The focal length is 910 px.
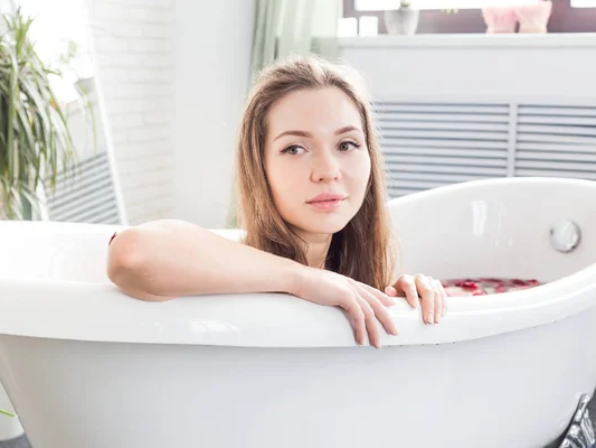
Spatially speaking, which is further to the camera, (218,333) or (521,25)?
(521,25)

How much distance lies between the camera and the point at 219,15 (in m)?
3.66

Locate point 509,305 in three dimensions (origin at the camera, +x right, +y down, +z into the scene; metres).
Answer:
(0.35, 0.14, 1.53)

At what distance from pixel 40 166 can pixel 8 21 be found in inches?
15.7

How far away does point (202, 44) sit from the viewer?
3722 mm

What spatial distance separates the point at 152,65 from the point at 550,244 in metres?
1.87

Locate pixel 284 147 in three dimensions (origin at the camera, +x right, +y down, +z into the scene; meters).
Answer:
(-0.02, -0.13, 1.55)

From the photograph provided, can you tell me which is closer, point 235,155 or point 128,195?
point 235,155

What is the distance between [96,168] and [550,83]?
1.58 metres

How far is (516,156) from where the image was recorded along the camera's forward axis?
322cm

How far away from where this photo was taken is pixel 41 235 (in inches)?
77.9

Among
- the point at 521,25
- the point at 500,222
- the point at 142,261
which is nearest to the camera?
the point at 142,261

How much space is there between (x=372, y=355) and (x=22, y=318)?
534 mm

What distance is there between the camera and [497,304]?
151 centimetres

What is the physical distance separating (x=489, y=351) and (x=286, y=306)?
1.54 ft

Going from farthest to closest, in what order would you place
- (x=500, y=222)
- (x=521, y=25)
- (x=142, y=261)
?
(x=521, y=25) → (x=500, y=222) → (x=142, y=261)

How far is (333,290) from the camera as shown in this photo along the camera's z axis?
4.38 feet

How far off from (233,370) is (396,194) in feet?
7.28

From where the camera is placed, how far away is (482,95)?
3.24 m

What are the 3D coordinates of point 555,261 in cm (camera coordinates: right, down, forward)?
(73, 11, 260)

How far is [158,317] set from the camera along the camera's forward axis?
127 cm

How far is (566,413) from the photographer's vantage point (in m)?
2.03

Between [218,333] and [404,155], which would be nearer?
[218,333]
